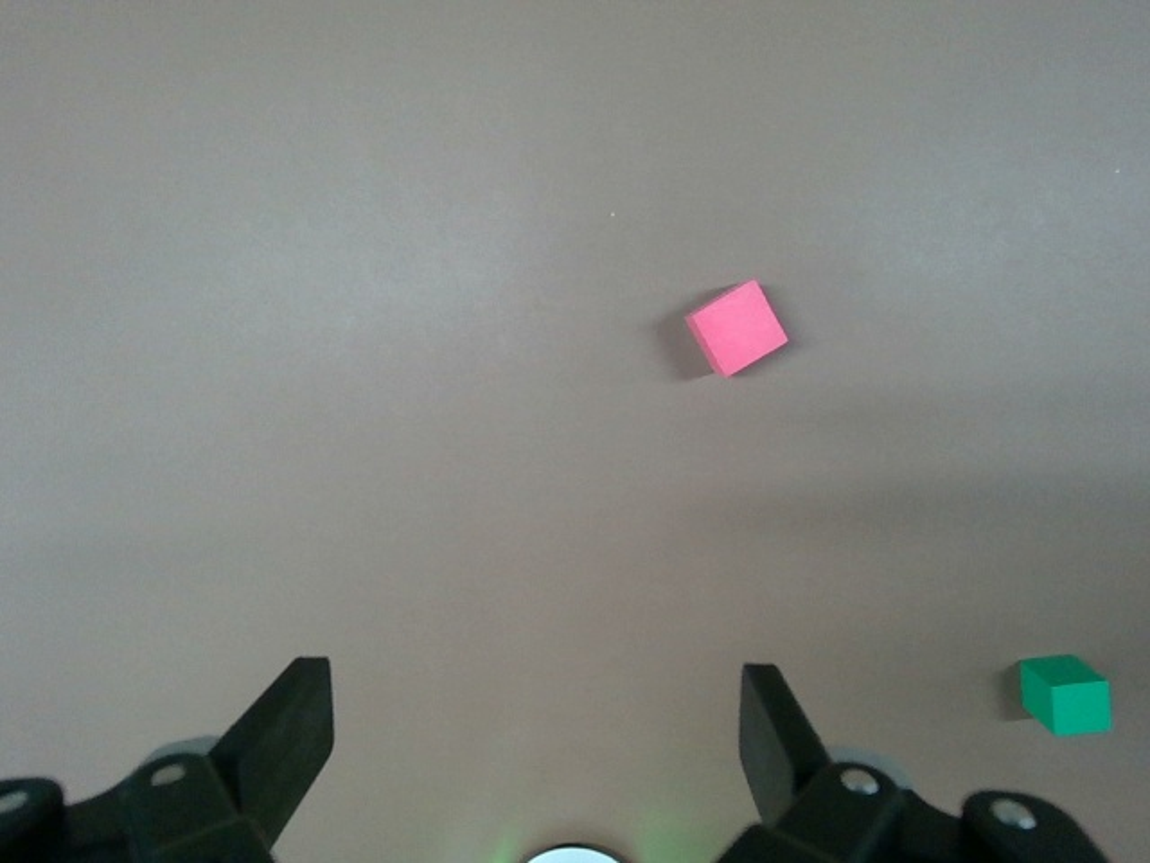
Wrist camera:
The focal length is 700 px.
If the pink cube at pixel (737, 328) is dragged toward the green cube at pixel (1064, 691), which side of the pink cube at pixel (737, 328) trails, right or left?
left

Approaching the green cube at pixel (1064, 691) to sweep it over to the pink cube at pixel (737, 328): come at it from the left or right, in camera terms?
right

